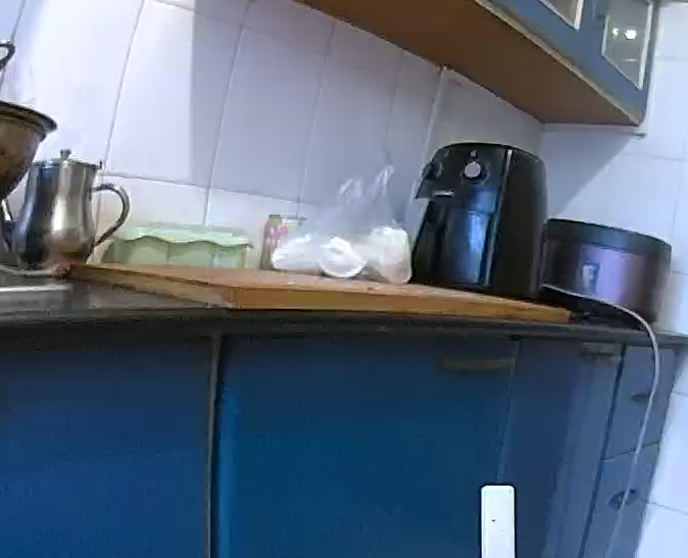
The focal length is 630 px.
Depth reading at the spot at pixel (593,328)? Report lengths in centimeters. Return JSON.
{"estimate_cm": 94.7}
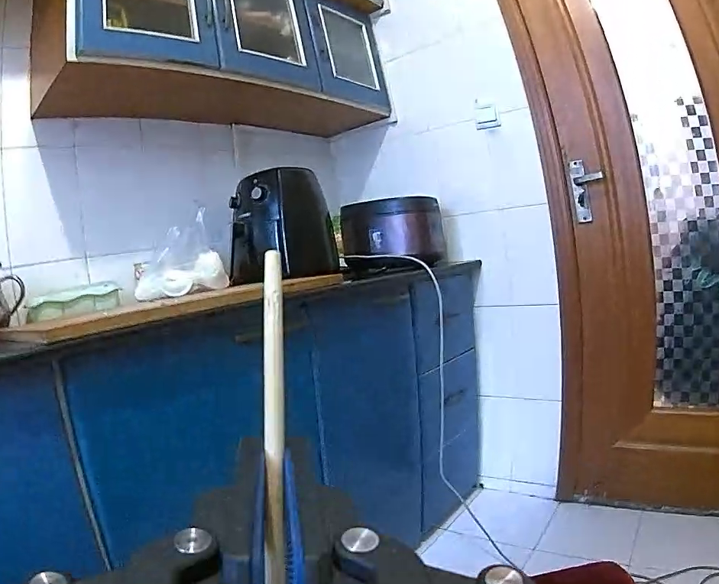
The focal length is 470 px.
Depth reading at the spot at pixel (186,410)? Report lengths in centimeters. Return JSON.
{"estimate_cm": 65.7}
